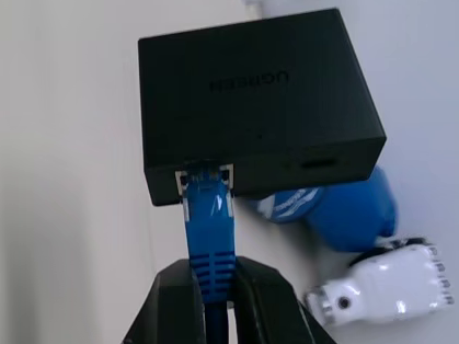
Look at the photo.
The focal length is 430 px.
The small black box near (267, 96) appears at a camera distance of 100 mm.
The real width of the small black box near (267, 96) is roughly 54 mm.
